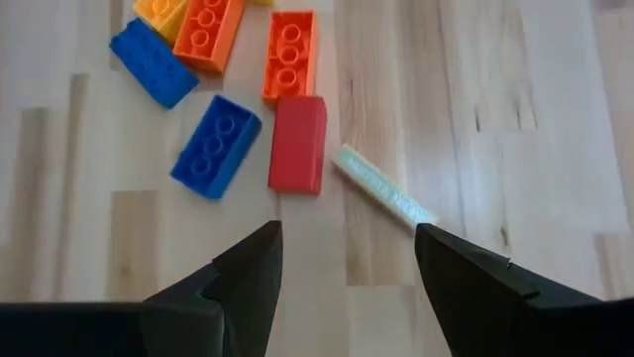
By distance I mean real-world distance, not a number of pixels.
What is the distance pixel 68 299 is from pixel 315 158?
0.213m

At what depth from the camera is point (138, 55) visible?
0.234 metres

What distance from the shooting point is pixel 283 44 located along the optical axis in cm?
22.4

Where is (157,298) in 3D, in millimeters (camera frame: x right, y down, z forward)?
(-30, 22, 59)

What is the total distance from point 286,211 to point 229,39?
13.6cm

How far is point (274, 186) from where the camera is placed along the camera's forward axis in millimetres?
199

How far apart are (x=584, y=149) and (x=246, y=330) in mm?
238

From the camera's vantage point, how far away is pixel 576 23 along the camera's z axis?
0.218 metres

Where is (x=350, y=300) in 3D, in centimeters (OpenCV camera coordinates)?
(1.9, 7.9, 21.0)

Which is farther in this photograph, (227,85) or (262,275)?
(227,85)

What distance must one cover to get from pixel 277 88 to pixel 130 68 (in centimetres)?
11.3

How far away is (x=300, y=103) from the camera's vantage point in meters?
0.203

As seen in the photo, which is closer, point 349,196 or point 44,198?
point 349,196

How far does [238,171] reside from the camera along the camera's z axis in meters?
0.234

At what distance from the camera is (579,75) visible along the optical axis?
213 mm

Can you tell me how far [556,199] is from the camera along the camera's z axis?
0.667 feet

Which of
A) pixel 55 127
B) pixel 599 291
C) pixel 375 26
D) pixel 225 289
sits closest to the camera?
pixel 225 289
